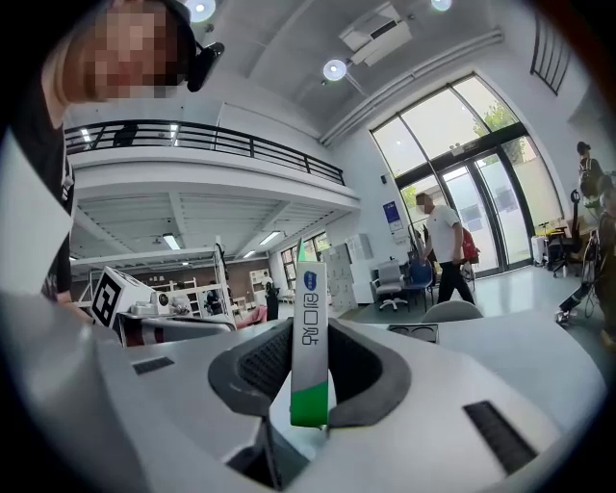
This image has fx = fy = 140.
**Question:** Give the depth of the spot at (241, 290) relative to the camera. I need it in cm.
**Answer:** 493.0 centimetres

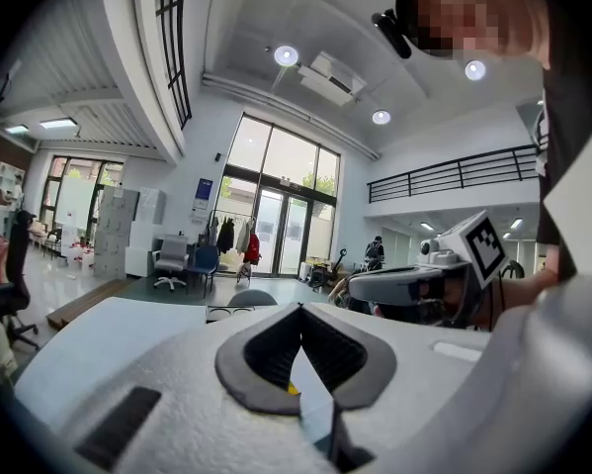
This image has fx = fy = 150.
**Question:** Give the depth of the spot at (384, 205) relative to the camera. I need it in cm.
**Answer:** 419.3 centimetres

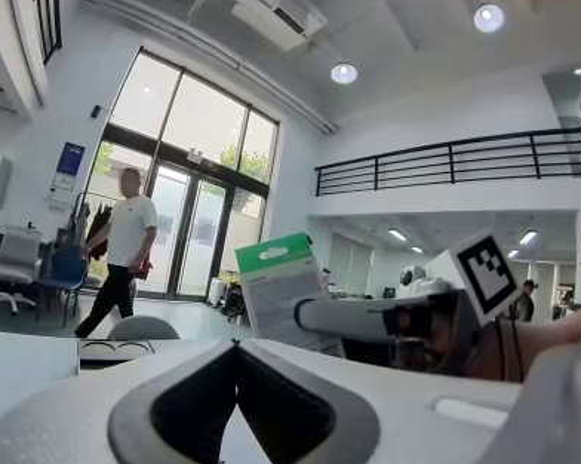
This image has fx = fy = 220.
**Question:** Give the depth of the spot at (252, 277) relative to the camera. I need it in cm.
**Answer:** 19.7 centimetres

